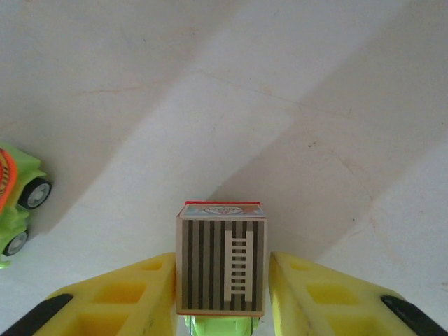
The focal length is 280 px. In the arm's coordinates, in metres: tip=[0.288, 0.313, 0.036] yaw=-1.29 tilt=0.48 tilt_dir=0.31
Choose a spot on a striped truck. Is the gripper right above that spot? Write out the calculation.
Striped truck: at (222, 260)
Where the gripper would land: (226, 266)
Error right in the picture: about -0.001 m
Error up in the picture: about 0.008 m
Picture right, in the arm's axes = (cos(yaw), sin(yaw)) = (cos(-1.29), sin(-1.29)) = (0.277, -0.961)
Picture up, in the arm's axes = (-sin(yaw), cos(yaw)) = (0.961, 0.277)
Move = error right * picture right + error up * picture up = -0.001 * (0.277, -0.961) + 0.008 * (0.961, 0.277) = (0.007, 0.003) m
Goal = tip + move = (0.288, 0.313) + (0.007, 0.003) = (0.295, 0.316) m
Distance to move = sqrt(0.007^2 + 0.003^2) = 0.008 m
Lined up (within 0.02 m)? 0.008 < 0.02, so yes
